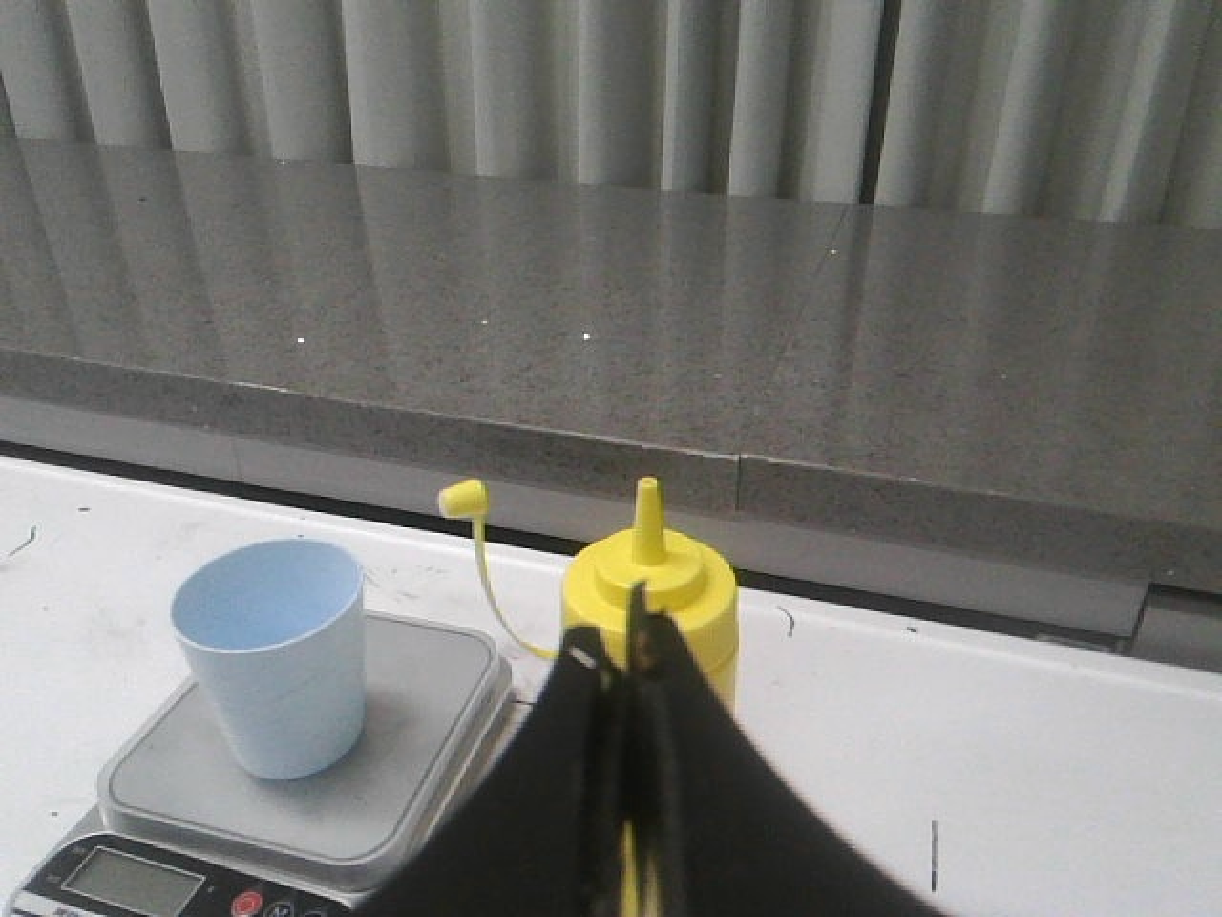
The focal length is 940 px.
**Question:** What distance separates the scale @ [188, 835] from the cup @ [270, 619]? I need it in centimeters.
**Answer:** around 9.1 cm

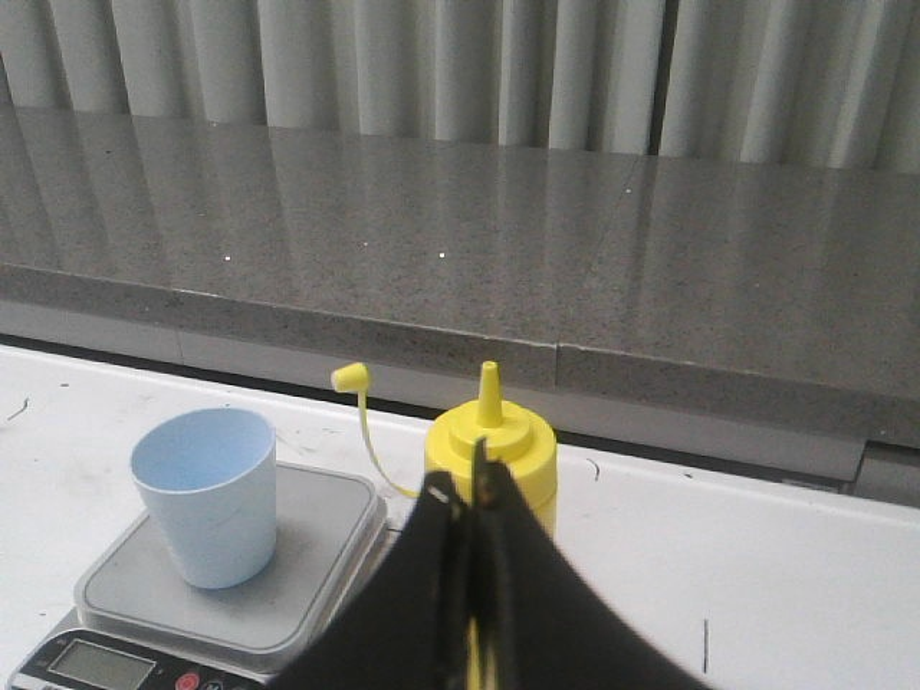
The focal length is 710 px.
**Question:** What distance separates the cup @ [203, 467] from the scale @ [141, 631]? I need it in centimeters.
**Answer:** around 9.2 cm

